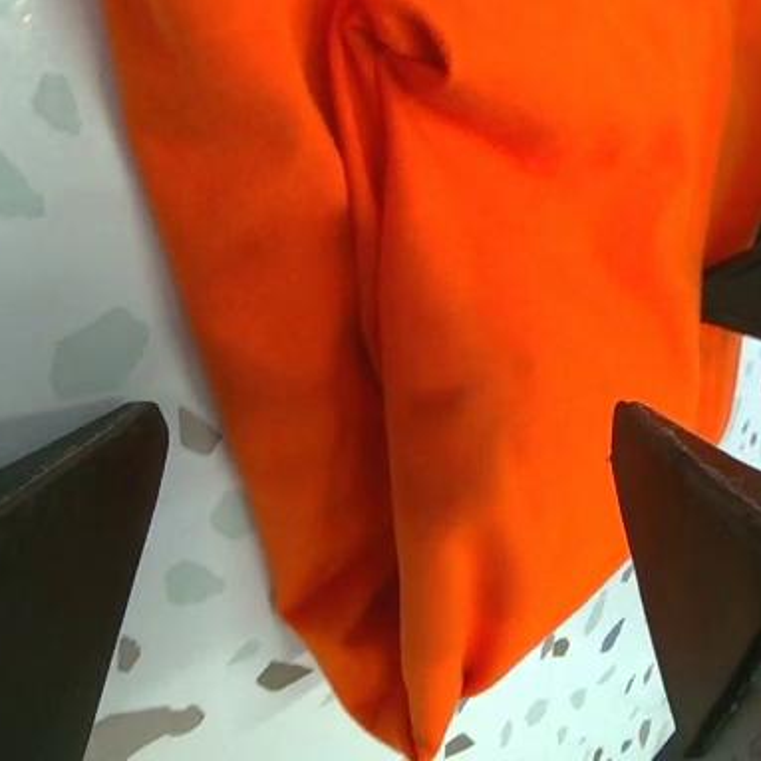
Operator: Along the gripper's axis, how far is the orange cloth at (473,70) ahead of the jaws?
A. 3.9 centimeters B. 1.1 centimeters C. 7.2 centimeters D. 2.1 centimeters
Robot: A
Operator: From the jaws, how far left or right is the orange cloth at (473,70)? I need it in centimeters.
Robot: 1.7 centimeters right.
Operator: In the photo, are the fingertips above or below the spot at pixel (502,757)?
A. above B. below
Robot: A
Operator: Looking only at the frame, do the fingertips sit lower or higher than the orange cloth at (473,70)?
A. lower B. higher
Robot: A
